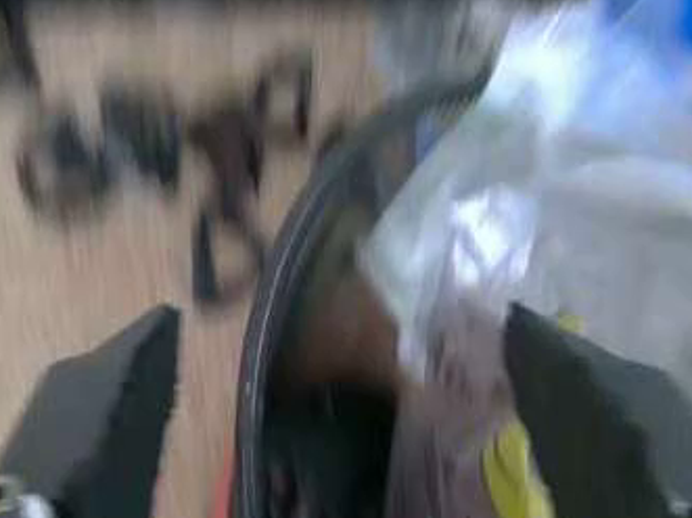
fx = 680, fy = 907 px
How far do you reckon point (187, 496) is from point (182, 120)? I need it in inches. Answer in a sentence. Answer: A straight line from point (187, 496) to point (182, 120) would be 8.9 inches long.
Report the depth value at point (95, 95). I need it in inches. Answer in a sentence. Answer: Point (95, 95) appears at a camera distance of 20.5 inches.
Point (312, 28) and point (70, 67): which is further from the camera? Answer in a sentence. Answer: Of point (312, 28) and point (70, 67), the more distant from the viewpoint is point (312, 28).
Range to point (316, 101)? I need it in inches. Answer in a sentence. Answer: The camera depth at point (316, 101) is 23.0 inches.
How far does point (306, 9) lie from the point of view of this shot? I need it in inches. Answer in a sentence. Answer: The range from the camera to point (306, 9) is 23.3 inches.
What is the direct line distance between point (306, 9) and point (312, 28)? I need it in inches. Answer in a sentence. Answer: Between point (306, 9) and point (312, 28), the distance is 0.6 inches.
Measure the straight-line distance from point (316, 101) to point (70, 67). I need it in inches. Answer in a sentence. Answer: Going straight from point (316, 101) to point (70, 67) covers 7.8 inches.
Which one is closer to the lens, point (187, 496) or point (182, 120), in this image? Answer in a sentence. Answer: Looking at point (187, 496) and point (182, 120), what sits nearer the lens is point (187, 496).
